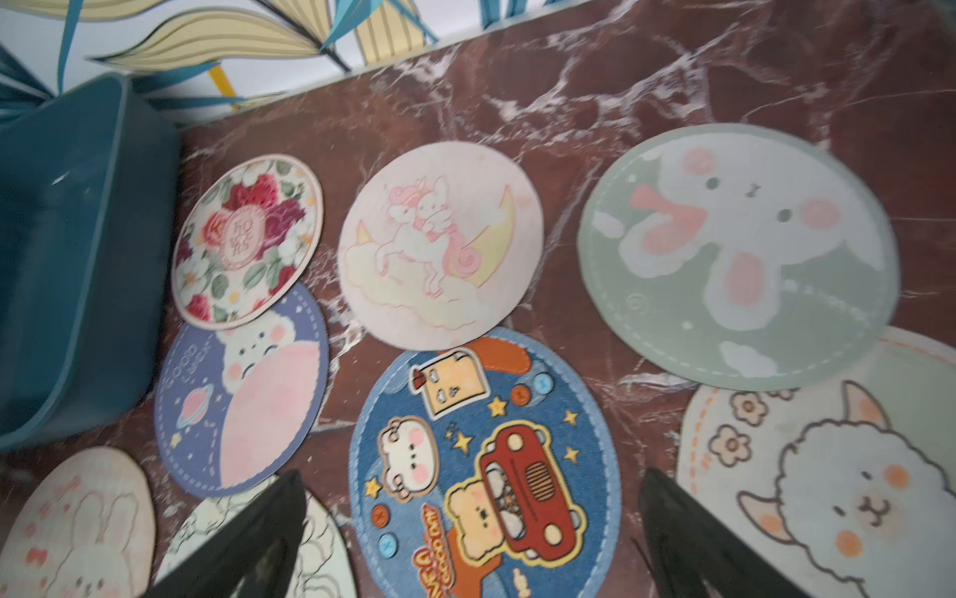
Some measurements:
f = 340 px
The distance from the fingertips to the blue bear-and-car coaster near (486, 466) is 5.6 inches.
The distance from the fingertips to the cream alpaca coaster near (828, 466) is 8.4 inches.
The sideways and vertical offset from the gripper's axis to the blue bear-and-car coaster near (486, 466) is 0.4 inches to the right and 4.2 inches down.
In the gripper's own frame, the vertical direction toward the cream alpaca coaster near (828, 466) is down.
